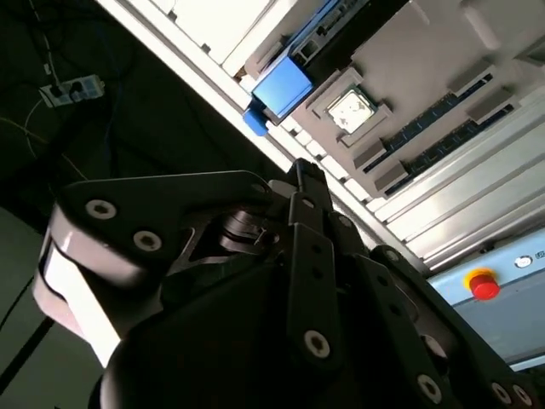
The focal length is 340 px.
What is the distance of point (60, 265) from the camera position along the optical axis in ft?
0.247

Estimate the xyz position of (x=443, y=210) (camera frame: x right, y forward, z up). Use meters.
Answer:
(0.201, 0.393, -0.009)

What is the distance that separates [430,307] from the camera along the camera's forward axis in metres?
0.105

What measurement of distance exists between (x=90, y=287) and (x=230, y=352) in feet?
0.107

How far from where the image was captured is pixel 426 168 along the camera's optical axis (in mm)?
329

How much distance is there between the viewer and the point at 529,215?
385 mm

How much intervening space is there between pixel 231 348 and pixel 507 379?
0.245 ft

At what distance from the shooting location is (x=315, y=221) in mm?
117

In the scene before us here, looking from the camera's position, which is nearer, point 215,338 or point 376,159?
point 215,338

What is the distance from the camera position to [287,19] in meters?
0.298

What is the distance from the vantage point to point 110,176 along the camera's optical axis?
53.87 inches

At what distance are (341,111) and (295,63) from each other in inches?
6.28

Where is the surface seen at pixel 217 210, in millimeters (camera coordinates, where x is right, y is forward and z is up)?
(-16, 101, -2)

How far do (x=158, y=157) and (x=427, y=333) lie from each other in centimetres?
132.0

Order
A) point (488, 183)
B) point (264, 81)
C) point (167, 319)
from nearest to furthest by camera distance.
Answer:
point (167, 319) < point (264, 81) < point (488, 183)

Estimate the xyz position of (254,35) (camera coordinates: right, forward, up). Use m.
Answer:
(-0.016, 0.310, 0.155)

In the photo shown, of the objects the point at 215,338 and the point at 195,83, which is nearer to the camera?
the point at 215,338

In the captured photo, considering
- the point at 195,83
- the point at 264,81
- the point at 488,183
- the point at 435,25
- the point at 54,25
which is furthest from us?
the point at 54,25

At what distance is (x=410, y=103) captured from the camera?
1.060 ft

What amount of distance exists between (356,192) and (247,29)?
0.206m

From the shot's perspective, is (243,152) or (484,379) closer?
(484,379)

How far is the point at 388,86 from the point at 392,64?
0.020 meters

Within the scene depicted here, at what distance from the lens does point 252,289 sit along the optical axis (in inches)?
3.18
